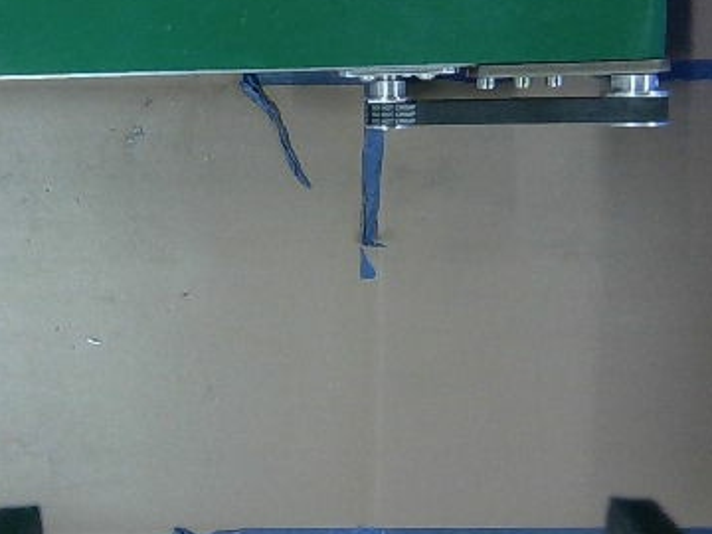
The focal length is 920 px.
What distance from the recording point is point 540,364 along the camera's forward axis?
0.483 metres

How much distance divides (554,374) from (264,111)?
0.198 metres

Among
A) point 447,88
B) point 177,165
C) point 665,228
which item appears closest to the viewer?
point 447,88

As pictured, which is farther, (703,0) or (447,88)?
(703,0)

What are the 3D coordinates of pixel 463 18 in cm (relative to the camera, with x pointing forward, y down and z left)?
(37.4, -10.1, -4.4)

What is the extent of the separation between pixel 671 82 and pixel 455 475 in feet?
0.734

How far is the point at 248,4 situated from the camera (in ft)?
1.196

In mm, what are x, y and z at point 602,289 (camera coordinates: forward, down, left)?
(478, 11, -122)

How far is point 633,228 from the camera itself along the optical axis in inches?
18.62

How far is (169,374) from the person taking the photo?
46.7 cm

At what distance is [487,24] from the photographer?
37.5 centimetres

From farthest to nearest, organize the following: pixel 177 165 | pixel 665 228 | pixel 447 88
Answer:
pixel 665 228
pixel 177 165
pixel 447 88

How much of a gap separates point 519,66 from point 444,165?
88mm

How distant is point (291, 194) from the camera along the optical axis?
0.454 m

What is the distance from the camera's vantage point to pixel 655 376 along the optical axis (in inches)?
19.30

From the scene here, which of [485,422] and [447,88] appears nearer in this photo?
[447,88]

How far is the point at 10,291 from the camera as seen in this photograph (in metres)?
0.451

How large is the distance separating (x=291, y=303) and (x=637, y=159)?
18.4 cm

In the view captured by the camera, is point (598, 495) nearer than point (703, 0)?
No

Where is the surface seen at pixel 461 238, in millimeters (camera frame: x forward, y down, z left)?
(466, -15, -52)

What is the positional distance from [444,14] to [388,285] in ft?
0.485

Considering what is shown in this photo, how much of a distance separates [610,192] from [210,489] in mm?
251

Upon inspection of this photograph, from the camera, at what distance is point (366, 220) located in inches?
18.11
